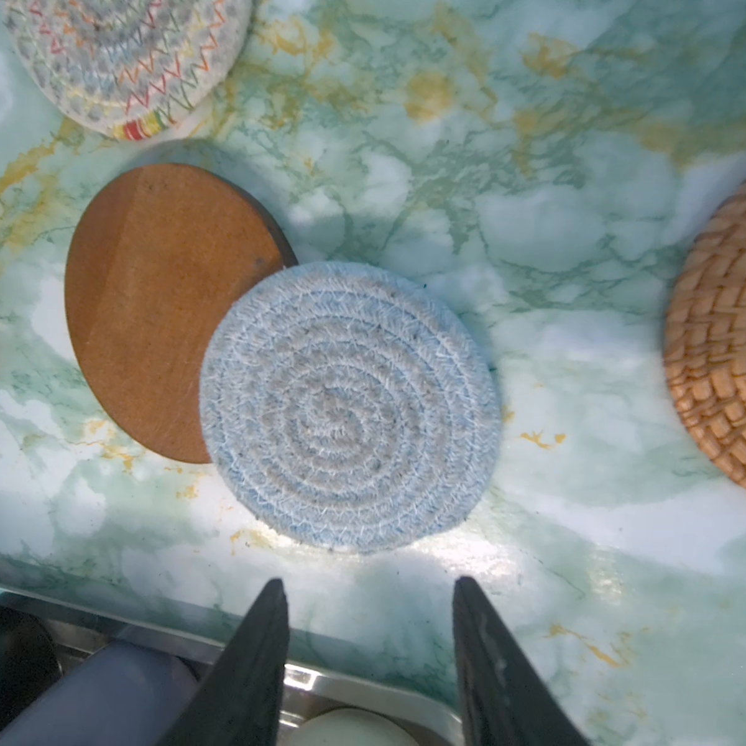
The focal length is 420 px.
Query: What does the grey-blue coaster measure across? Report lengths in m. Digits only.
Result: 0.106
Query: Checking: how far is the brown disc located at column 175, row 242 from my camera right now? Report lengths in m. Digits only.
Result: 0.155
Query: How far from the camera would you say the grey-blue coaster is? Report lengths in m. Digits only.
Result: 0.146
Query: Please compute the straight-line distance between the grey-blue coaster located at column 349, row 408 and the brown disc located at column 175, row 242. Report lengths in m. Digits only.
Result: 0.087
